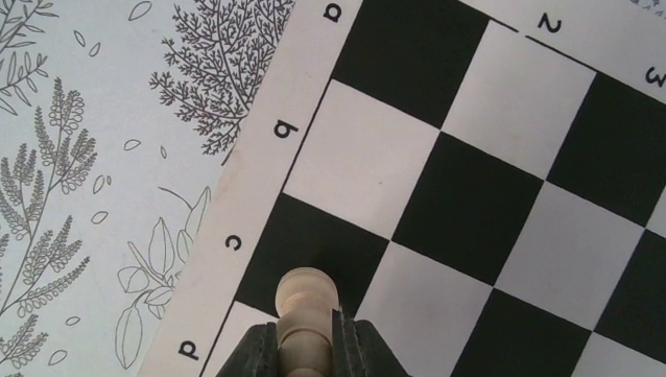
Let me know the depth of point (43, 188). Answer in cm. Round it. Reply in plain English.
Along the camera's viewing axis, point (43, 188) is 13cm out.
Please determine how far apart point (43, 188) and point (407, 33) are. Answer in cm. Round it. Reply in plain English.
In the real scene, point (43, 188) and point (407, 33) are separated by 12cm, point to point.
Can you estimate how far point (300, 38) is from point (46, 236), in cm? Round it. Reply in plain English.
The direct distance between point (46, 236) and point (300, 38) works out to 10cm.
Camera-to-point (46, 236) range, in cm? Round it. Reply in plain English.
Along the camera's viewing axis, point (46, 236) is 13cm out.
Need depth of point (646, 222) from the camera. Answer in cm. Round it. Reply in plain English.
Point (646, 222) sits 15cm from the camera.
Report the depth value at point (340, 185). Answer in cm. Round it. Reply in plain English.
Relative to the camera, point (340, 185) sits at a depth of 14cm.
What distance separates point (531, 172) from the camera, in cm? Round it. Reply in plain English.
Seen from the camera, point (531, 172) lies at a depth of 14cm.
